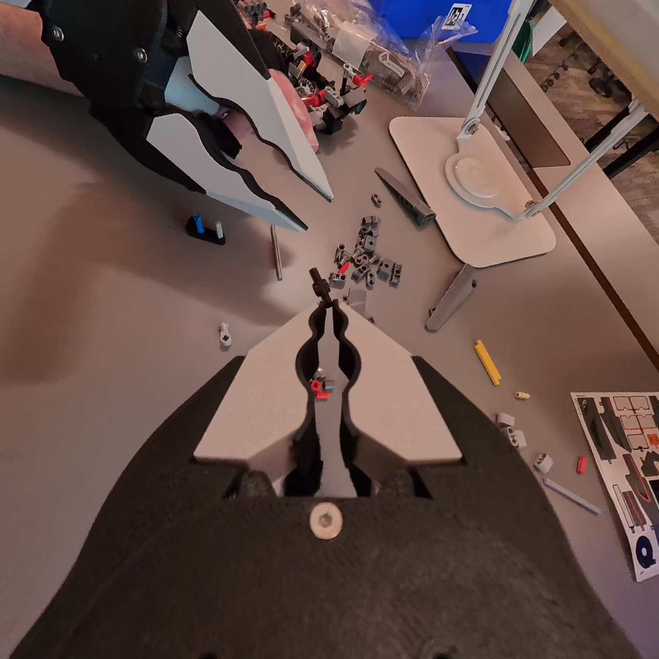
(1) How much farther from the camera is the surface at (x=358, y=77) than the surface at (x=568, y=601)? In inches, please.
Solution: 9.2
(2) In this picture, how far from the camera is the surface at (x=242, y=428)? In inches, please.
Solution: 2.8
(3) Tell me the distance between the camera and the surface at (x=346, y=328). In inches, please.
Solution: 4.3
